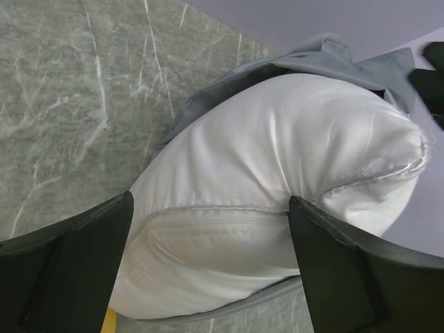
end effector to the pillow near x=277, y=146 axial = 1 inch
